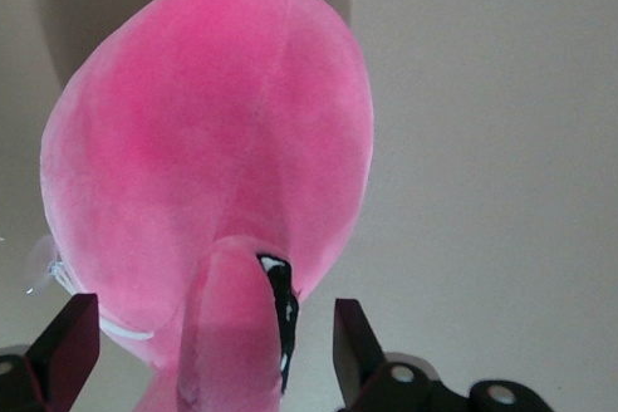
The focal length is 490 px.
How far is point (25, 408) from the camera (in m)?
0.092
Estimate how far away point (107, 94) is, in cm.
17.1
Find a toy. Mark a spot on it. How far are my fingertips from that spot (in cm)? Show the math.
Where the fingertips would meet: at (215, 335), depth ≈ 16.4 cm
Toy: at (217, 133), depth ≈ 15.6 cm
Ahead = object depth - fingertip depth = 15.6 - 16.4 = -0.8 cm
Right of the fingertips ≈ 0.1 cm
Down from the fingertips ≈ -6.8 cm
Total distance = √(ahead² + right² + down²) = √((-0.8)² + 0.1² + (-6.8)²) = 6.8 cm
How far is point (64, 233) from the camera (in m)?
0.173
